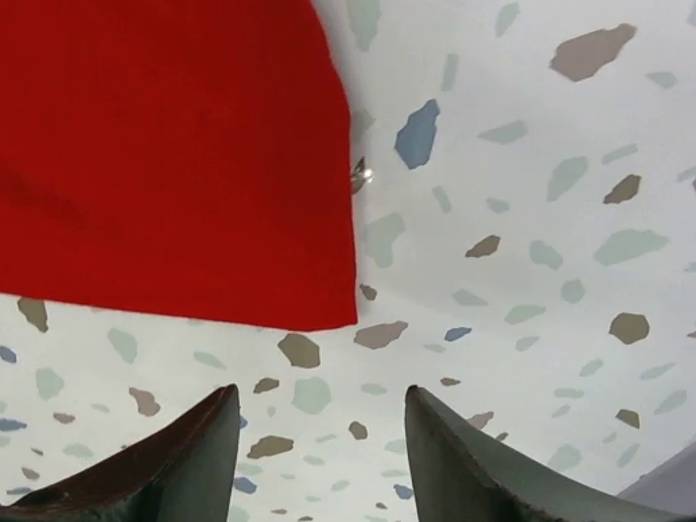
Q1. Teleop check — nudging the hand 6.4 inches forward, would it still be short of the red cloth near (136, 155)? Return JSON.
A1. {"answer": false}

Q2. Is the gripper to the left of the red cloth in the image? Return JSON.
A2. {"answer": false}

